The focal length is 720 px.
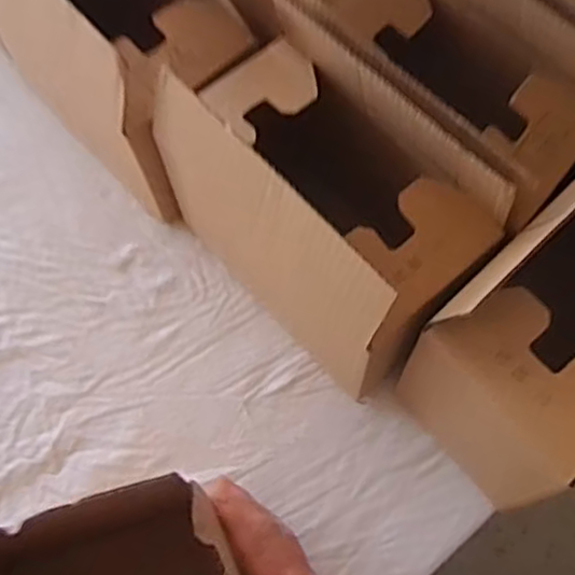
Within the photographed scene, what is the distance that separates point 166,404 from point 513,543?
0.851 m

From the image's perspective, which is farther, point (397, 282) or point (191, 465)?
point (191, 465)

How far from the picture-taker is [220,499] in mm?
510

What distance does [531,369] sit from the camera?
440 mm

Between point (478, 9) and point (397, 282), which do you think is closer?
point (397, 282)

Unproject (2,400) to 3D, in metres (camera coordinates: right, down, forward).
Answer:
(-0.236, 0.093, 0.620)

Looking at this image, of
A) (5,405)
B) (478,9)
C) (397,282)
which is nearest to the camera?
(397,282)

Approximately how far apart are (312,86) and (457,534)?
1.169 ft

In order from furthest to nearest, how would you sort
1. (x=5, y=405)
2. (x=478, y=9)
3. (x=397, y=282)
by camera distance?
(x=5, y=405), (x=478, y=9), (x=397, y=282)

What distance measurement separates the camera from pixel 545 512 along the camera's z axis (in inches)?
48.38

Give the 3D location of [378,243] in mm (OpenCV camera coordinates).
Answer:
(60, -29, 468)

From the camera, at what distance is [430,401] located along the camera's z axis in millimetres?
541

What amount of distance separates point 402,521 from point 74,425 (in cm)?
27.6

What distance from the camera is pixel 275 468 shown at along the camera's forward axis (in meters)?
0.596

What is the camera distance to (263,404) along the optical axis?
61.6 cm

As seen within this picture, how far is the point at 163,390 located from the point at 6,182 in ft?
0.838

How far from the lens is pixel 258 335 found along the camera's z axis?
0.634m

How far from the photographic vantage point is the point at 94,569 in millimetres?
498

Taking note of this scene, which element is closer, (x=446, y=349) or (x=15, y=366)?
(x=446, y=349)

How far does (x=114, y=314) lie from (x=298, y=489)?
0.722ft

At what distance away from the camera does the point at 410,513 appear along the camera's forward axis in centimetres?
55.9

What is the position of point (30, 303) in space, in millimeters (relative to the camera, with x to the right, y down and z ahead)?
(-224, 13, 649)

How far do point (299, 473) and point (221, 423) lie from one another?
77 mm
